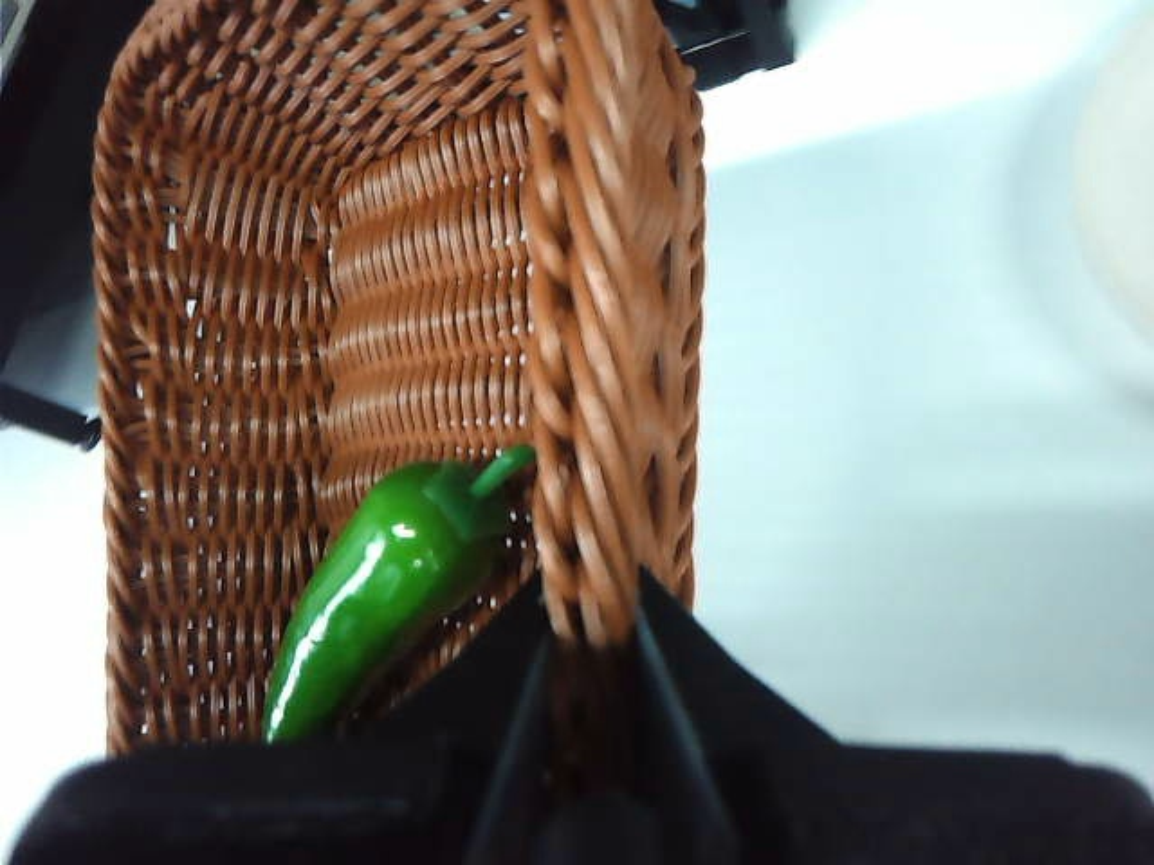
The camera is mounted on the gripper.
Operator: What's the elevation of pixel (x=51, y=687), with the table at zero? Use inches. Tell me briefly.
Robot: Relative to the table, the height of pixel (x=51, y=687) is 0.0 inches.
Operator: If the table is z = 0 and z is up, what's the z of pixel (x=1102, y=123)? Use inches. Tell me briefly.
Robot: Relative to the table, the height of pixel (x=1102, y=123) is 1.0 inches.
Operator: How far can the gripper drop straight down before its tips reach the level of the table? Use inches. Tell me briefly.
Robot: To bring its tips level with the table, the hand must descend 7.3 inches.
